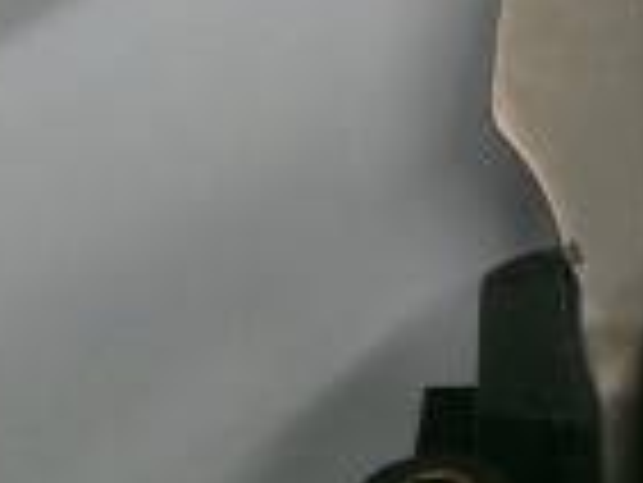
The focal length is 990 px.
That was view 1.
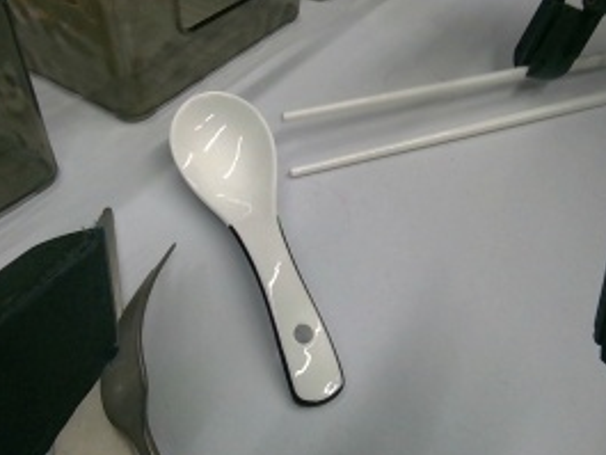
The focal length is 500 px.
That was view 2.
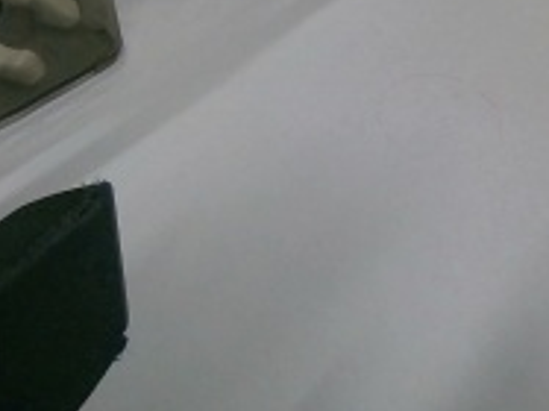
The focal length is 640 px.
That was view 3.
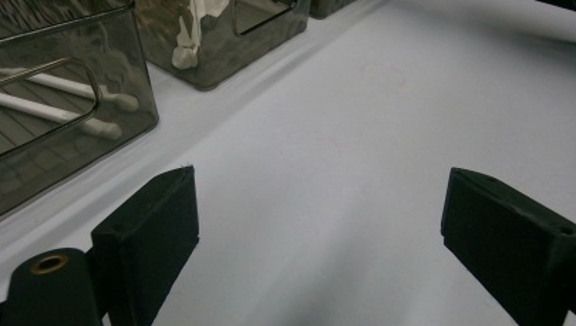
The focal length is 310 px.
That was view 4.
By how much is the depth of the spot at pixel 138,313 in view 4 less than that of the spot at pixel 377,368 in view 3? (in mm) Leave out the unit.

79

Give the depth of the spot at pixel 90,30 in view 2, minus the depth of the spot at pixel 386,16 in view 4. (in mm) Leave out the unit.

-153

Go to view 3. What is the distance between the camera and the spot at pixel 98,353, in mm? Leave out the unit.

88

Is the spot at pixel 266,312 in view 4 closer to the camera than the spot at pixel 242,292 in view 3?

Yes

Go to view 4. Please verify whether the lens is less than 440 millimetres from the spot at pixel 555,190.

Yes

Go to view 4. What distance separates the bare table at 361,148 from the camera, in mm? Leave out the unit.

213

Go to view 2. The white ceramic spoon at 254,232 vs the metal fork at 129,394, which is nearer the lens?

metal fork

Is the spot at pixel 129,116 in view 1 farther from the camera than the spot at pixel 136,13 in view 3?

No

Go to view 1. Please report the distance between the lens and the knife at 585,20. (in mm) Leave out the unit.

109

